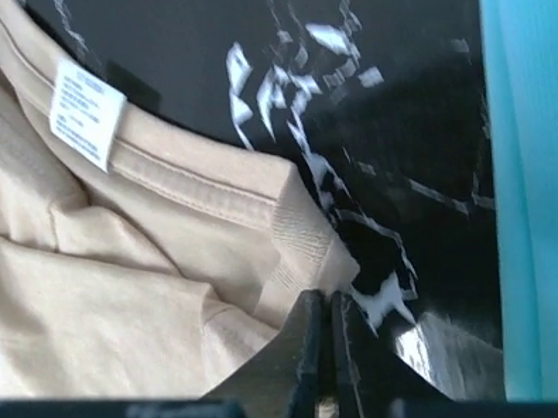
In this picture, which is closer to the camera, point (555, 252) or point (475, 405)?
point (475, 405)

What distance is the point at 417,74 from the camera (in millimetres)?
142

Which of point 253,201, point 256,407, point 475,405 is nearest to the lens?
point 475,405

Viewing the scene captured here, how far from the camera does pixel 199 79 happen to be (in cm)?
18.2

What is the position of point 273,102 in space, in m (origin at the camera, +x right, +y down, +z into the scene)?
(-0.001, -0.032, 0.168)

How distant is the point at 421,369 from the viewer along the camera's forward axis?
0.157 meters

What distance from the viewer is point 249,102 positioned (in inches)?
6.80

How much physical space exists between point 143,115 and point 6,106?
6.5 cm

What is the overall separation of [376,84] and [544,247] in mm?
66

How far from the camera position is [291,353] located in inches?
3.83

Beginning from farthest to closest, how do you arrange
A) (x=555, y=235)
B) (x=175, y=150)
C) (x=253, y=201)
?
(x=175, y=150) → (x=253, y=201) → (x=555, y=235)

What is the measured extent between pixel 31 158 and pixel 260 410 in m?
0.174

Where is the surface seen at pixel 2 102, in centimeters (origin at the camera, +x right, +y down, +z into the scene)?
(-10.5, -4.0, 22.2)

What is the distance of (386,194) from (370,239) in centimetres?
1.4

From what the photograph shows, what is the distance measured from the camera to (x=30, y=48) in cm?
21.9

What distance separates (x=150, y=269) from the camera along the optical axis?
201 millimetres

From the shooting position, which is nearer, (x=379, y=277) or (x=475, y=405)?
(x=475, y=405)

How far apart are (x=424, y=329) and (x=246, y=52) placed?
98 mm

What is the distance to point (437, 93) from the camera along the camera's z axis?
14.0 centimetres

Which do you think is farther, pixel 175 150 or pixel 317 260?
pixel 175 150

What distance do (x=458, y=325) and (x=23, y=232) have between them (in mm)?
177

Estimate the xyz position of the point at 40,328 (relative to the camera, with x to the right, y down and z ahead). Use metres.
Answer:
(-0.099, 0.050, 0.237)

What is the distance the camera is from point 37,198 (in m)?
0.217
